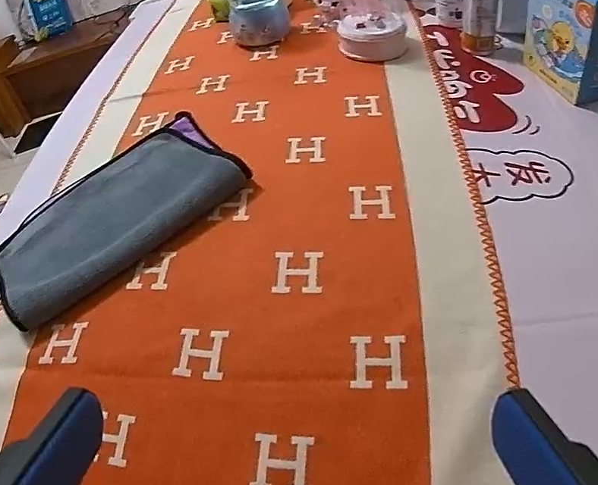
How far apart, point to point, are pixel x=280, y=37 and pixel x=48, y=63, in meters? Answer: 1.946 m
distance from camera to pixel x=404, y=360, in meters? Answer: 0.351 m
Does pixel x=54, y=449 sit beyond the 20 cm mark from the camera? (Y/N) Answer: N
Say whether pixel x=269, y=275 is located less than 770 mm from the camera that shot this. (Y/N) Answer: Y
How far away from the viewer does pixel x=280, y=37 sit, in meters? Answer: 0.725 m
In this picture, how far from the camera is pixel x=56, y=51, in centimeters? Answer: 202.2 cm
